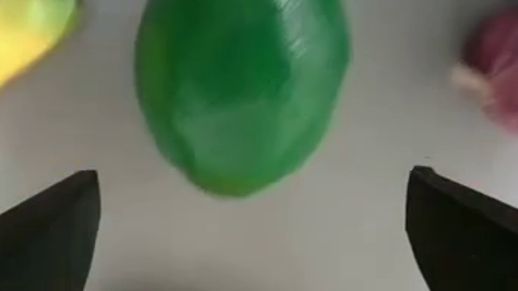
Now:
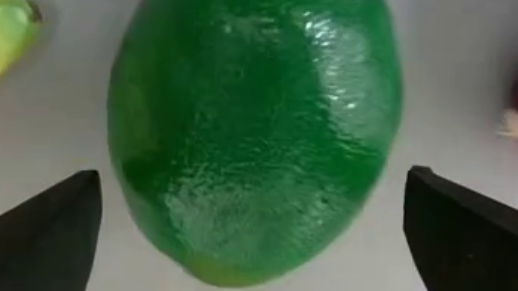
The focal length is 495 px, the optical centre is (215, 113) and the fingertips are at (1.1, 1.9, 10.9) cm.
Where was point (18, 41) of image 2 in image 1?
[68, 21]
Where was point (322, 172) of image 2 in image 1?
[294, 102]
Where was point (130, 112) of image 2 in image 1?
[152, 68]
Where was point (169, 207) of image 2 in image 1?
[184, 134]
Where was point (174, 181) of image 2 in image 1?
[187, 114]
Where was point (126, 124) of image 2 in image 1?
[150, 76]
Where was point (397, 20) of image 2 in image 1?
out of view
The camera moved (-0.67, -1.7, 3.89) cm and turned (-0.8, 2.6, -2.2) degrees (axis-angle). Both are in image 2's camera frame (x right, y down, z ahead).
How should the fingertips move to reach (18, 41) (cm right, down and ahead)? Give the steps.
In image 1: (68, 21)
Lens distortion: small
Corrected for the turn = (68, 21) rotated by (0.8, -2.6, 2.2) degrees = (47, 6)
Parallax in y = 6 − 41 = -35 px
Pixels from centre = 6 − 113 = -107 px
Depth = (focal length × move down − pixels from centre × move ahead) / parallax = (495 × (-1.7) − (-107) × 3.89) / (-35) = (-841.5 − (-416.23)) / (-35) = -425.27 / (-35) = 12.2 cm
Right of the camera = (x − centre x) × depth / focal length = (18 − 215) × 12.2 / 495 = -4.9 cm
Down from the camera = (y − centre y) × depth / focal length = (41 − 113) × 12.2 / 495 = -1.8 cm
Offset = (right, down, depth) − fingertips = (-4.9, -1.8, 12.2) − (1.1, 1.9, 10.9) = (-6.0, -3.7, 1.3) cm
Would the fingertips close on that exact spot? no
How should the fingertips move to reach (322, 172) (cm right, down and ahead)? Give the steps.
In image 1: (294, 102)
Lens distortion: small
Corrected for the turn = (294, 102) rotated by (0.8, -2.6, 2.2) degrees = (272, 98)
Parallax in y = 98 − 172 = -74 px
Pixels from centre = 98 − 113 = -15 px
Depth = (focal length × move down − pixels from centre × move ahead) / parallax = (495 × (-1.7) − (-15) × 3.89) / (-74) = (-841.5 − (-58.35)) / (-74) = -783.15 / (-74) = 10.6 cm
Right of the camera = (x − centre x) × depth / focal length = (322 − 215) × 10.6 / 495 = 2.3 cm
Down from the camera = (y − centre y) × depth / focal length = (172 − 113) × 10.6 / 495 = 1.3 cm
Offset = (right, down, depth) − fingertips = (2.3, 1.3, 10.6) − (1.1, 1.9, 10.9) = (1.2, -0.6, -0.3) cm
Would the fingertips close on that exact spot? yes
